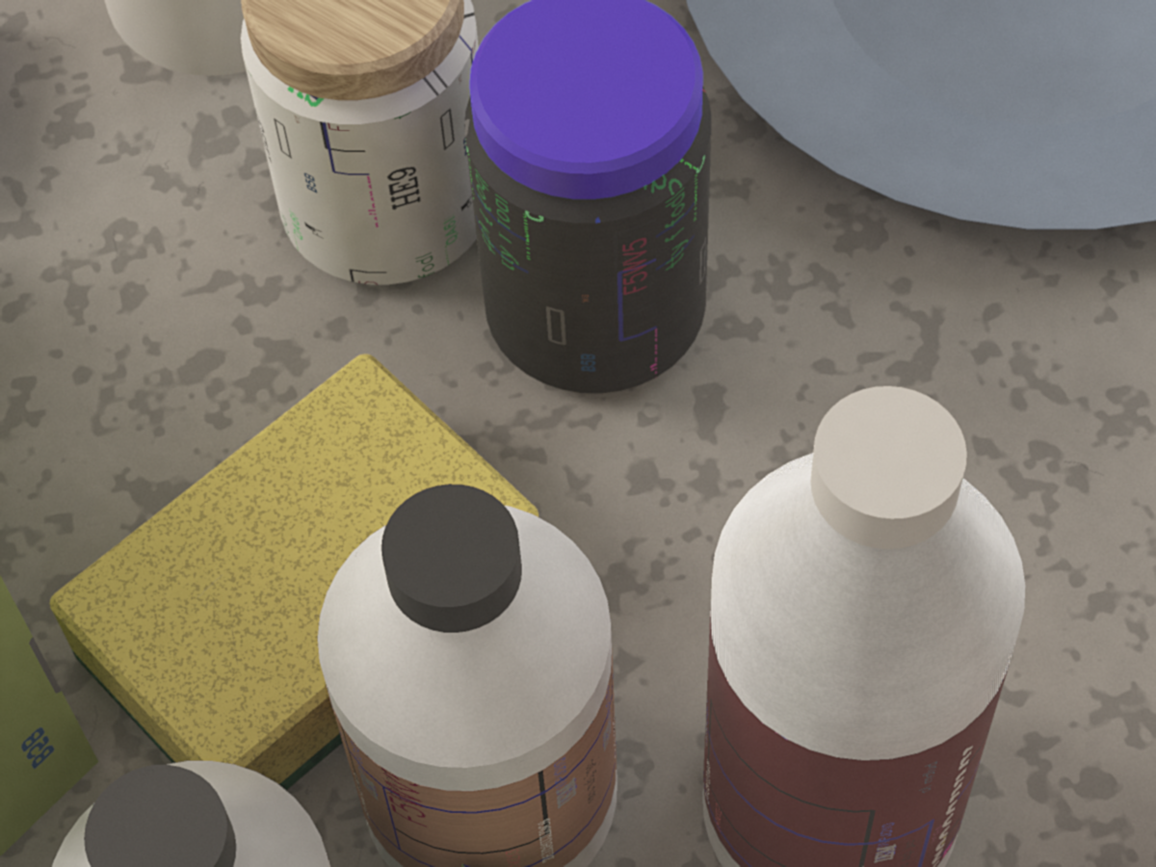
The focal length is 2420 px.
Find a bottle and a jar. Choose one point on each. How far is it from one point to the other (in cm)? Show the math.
Bottle: at (474, 686), depth ≈ 53.5 cm
Jar: at (591, 190), depth ≈ 61.7 cm
Difference across the image ≈ 12.1 cm
Depth difference = 61.7 - 53.5 = 8.2 cm
Straight-line distance = √(difference across the image² + depth difference²) = √(12.1² + 8.2²) = 14.6 cm
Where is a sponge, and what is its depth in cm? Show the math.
Pixel: (260, 575)
Opposite edges: (137, 725), (454, 432)
Size in pixels = √((454 - 137)² + (725 - 432)²) = 432 px
Physical size ≈ 11.6 cm
Distance = focal length · physical size / size in pixels = 2420 · 11.6 / 432 = 65.0 cm
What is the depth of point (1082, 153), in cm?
73.2
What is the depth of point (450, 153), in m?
0.68
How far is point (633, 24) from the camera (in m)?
0.63
